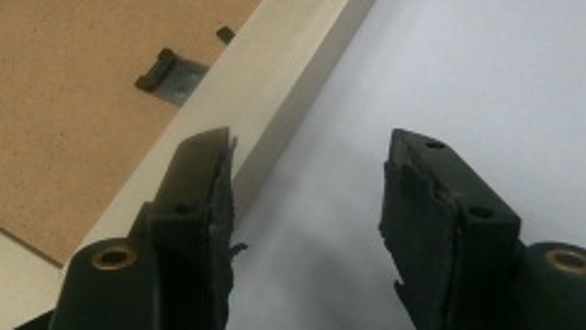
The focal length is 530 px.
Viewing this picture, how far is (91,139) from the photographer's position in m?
0.126

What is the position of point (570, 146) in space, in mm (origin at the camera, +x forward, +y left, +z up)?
(141, -71, 5)

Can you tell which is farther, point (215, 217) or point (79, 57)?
point (79, 57)

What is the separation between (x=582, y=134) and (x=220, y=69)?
3.76 inches

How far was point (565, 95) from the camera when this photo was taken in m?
0.149

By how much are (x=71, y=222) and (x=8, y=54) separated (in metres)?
0.072

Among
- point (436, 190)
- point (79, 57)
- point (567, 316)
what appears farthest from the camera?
point (79, 57)

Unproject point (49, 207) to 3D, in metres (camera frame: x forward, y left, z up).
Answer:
(0.112, 0.053, -0.009)

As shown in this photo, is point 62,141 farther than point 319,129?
No

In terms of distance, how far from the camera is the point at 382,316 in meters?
0.122

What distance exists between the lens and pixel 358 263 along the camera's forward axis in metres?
0.129

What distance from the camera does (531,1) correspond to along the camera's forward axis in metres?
0.167

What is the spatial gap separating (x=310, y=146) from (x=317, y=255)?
3.1cm

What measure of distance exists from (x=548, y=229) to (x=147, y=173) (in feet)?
0.309

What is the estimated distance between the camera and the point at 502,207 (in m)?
0.074

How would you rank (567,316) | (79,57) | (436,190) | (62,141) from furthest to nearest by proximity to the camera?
(79,57)
(62,141)
(436,190)
(567,316)

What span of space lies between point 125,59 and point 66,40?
0.023m

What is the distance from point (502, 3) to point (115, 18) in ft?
0.393

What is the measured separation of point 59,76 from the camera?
143 millimetres

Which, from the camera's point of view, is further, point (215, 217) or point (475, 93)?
point (475, 93)

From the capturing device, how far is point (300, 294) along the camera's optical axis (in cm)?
12.6

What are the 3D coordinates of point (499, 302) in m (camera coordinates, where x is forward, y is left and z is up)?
(0.074, -0.028, -0.019)

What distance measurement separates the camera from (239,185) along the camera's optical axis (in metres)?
0.112
